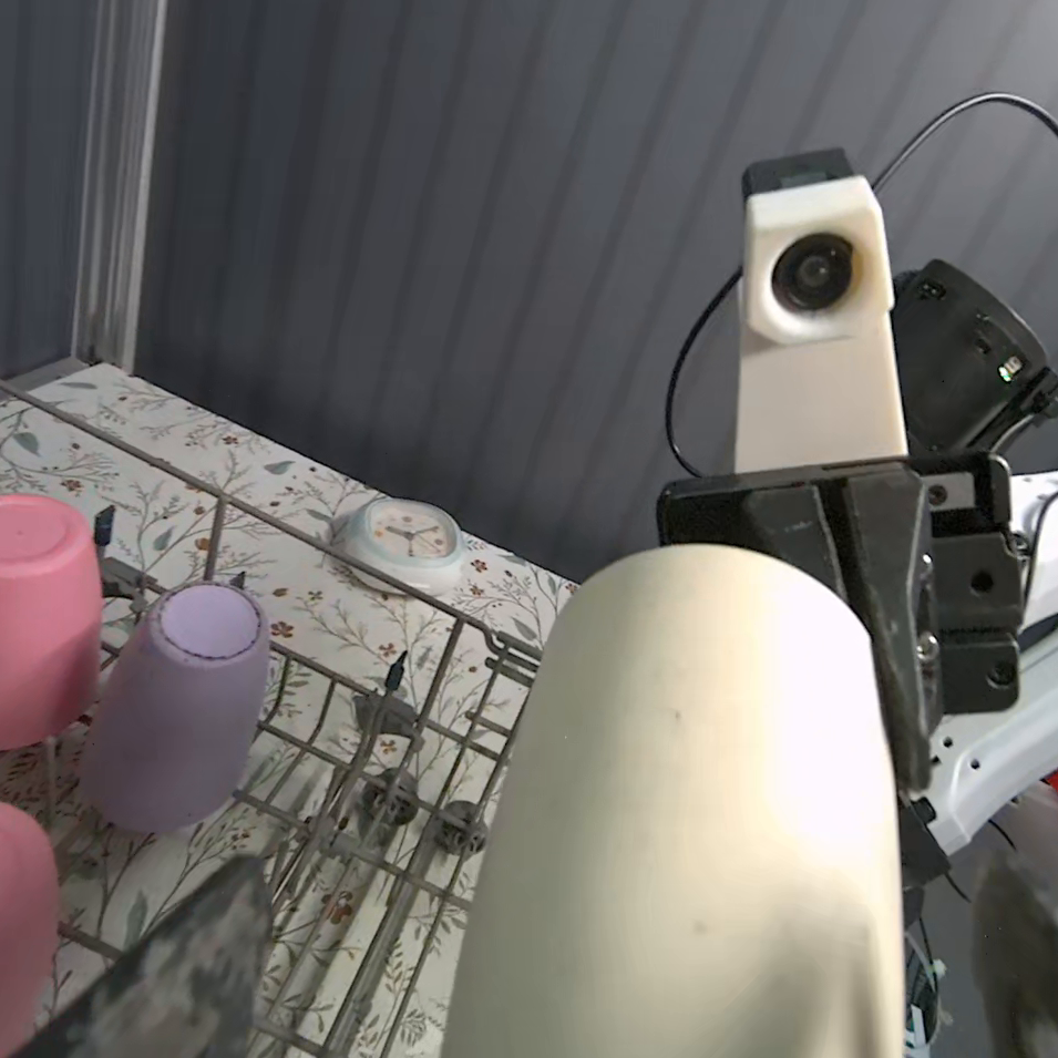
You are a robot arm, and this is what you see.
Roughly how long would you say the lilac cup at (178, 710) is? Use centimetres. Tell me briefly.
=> Around 12.2 cm long.
